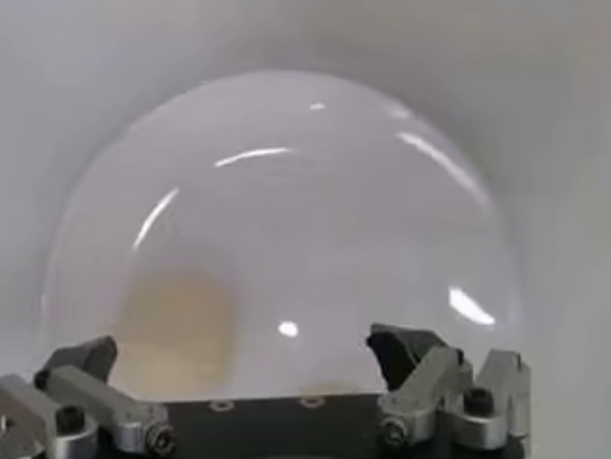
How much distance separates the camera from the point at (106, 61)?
About 15.4 inches

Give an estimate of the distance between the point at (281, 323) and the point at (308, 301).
About 0.9 inches

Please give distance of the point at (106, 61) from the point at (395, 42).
About 7.8 inches

